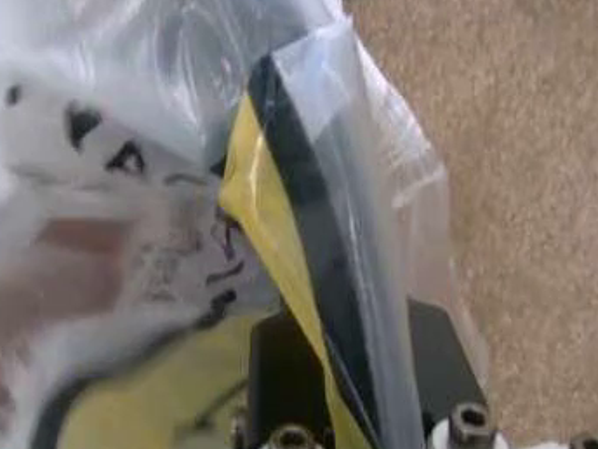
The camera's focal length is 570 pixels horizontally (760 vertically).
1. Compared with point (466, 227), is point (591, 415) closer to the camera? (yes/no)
Yes
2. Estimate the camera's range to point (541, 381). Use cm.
About 36.2 centimetres
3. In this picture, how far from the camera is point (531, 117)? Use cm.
About 42.7 centimetres
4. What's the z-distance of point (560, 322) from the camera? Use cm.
About 37.1 centimetres
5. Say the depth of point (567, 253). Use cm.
About 38.5 centimetres
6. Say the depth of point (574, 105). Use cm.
About 41.9 centimetres
